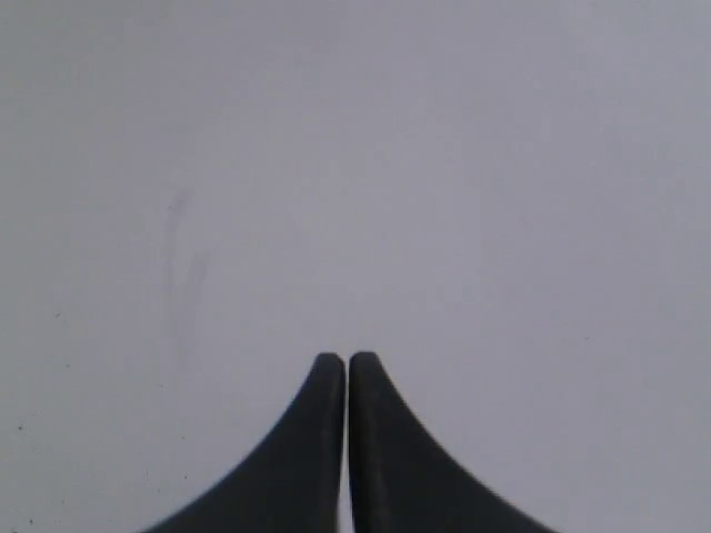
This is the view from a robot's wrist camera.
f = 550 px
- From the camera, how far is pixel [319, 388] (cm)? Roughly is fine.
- 10 centimetres
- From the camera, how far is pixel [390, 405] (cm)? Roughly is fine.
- 9 centimetres
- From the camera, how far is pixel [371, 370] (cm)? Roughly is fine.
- 11 centimetres
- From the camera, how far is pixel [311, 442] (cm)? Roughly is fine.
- 8 centimetres
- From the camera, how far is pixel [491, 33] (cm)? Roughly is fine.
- 35 centimetres
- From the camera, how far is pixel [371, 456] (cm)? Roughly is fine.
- 8 centimetres
